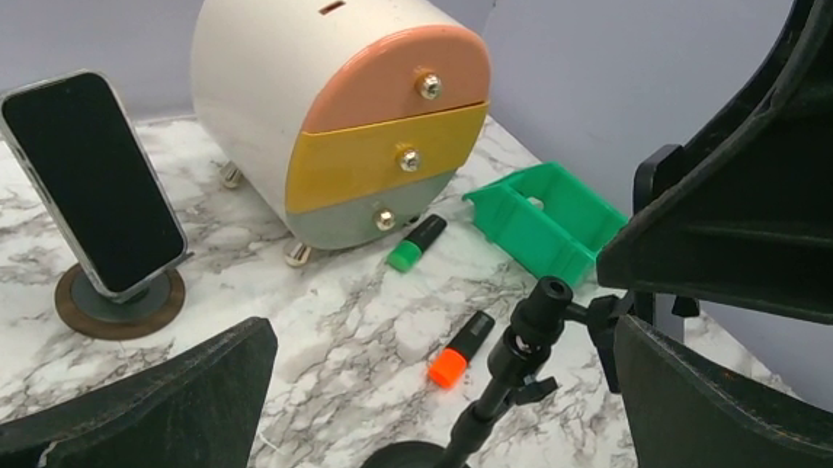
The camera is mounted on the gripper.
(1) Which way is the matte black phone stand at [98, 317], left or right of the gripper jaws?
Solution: left
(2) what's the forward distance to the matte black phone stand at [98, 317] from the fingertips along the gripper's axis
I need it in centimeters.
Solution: 16.9
